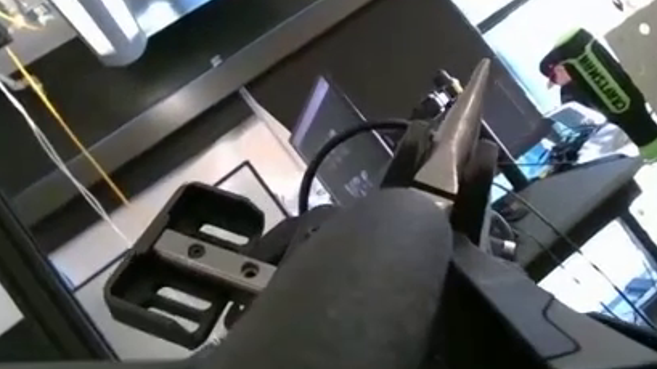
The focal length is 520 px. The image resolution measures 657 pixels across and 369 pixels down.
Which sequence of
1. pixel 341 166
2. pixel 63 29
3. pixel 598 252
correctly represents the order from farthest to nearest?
pixel 63 29, pixel 598 252, pixel 341 166

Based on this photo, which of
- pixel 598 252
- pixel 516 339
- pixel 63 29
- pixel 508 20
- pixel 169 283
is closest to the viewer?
pixel 516 339

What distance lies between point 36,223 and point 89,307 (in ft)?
2.211

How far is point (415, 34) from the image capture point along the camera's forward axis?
3.297m

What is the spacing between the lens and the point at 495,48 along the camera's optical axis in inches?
133.06

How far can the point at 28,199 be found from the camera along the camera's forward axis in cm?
291.7

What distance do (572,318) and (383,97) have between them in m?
3.242

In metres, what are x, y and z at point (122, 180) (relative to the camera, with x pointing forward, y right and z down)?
(3.057, -1.189, -0.026)

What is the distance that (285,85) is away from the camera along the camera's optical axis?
10.475ft

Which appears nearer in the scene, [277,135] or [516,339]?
[516,339]

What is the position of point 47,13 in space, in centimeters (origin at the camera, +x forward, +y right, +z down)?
(267.0, -143.5, -87.7)

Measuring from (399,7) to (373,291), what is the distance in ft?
11.376

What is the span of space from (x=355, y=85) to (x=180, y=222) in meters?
3.112

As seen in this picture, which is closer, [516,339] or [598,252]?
[516,339]

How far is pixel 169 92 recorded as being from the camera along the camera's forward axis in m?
3.107

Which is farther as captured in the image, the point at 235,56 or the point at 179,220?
the point at 235,56

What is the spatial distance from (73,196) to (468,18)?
2651 mm

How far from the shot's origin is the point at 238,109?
10.454 ft

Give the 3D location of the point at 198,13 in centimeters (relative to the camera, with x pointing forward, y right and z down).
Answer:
(317.0, -79.3, -104.9)

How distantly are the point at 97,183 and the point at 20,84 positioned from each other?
0.670 meters

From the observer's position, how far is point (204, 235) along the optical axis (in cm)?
19.3

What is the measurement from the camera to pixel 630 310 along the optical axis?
7.543 feet

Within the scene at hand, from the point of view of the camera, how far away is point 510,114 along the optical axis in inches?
133.02
